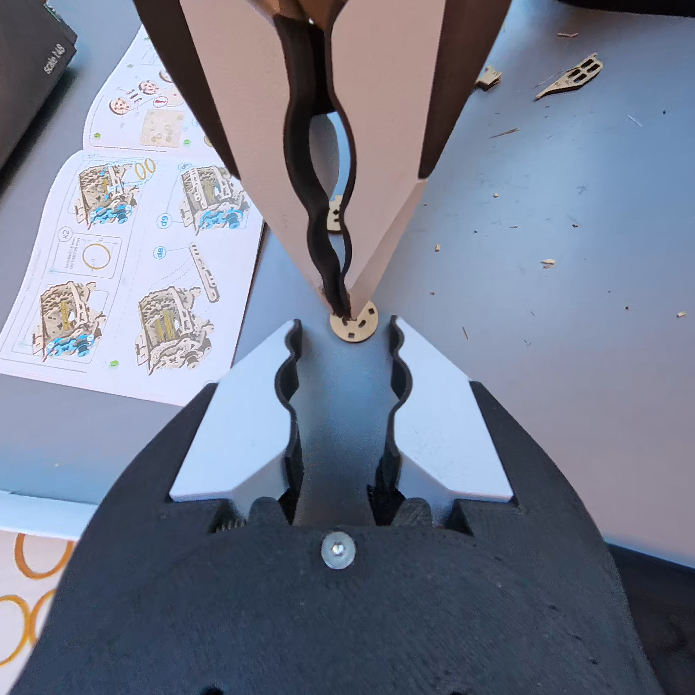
Estimate depth: the disc at [355, 327]. Reply in plain English. -> The depth of the disc at [355, 327] is 15.5 centimeters.
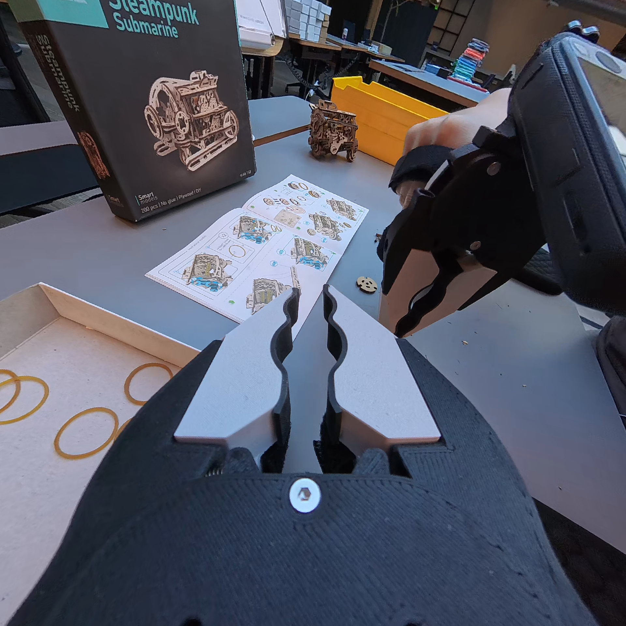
Estimate depth: the yellow bin at [382, 111]. Reply in plain English. -> The depth of the yellow bin at [382, 111] is 54.1 centimeters.
